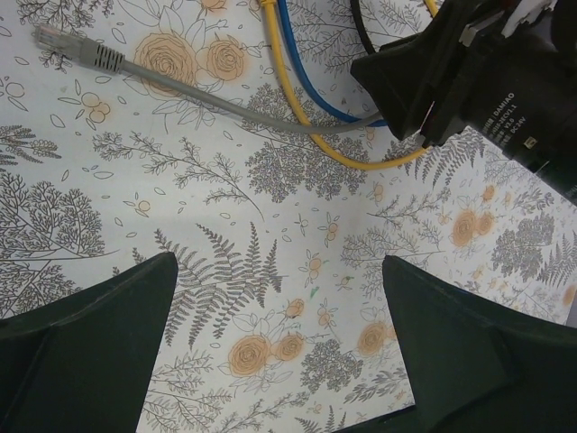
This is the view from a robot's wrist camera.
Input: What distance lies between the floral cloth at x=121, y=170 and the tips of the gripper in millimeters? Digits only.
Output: 138
